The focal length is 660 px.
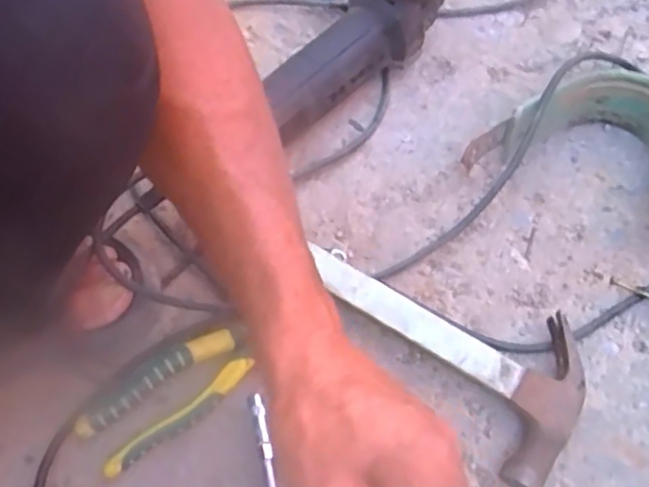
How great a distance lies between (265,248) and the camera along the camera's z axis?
1.062ft

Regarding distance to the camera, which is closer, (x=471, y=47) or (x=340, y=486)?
(x=340, y=486)

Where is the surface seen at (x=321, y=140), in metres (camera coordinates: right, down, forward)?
(-0.003, -0.095, 0.608)

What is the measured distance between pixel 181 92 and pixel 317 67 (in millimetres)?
258

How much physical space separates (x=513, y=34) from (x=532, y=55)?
31mm

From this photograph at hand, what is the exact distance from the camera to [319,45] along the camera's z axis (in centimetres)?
57.8

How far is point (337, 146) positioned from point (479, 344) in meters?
0.226

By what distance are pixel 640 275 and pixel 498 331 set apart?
132mm

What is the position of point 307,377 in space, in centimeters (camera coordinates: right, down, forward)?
(-0.8, 6.1, 30.4)

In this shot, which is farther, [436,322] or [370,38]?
[370,38]

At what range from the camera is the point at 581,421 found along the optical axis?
0.488 m

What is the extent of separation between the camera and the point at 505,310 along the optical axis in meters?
0.533

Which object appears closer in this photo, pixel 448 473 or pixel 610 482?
pixel 448 473

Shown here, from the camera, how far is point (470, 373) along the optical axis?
481 millimetres

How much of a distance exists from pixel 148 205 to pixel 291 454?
29.4 cm

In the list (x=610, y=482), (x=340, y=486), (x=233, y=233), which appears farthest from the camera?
(x=610, y=482)

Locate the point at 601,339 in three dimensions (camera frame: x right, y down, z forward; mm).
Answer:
(218, 75, 518)

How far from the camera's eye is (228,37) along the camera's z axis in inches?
13.84

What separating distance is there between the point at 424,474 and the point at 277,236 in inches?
5.15

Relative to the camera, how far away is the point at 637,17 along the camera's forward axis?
0.686m

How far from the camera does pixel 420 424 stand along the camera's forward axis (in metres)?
0.299

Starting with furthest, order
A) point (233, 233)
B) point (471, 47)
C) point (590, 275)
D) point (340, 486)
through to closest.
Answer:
point (471, 47) > point (590, 275) > point (233, 233) > point (340, 486)

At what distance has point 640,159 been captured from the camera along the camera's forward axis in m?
0.596
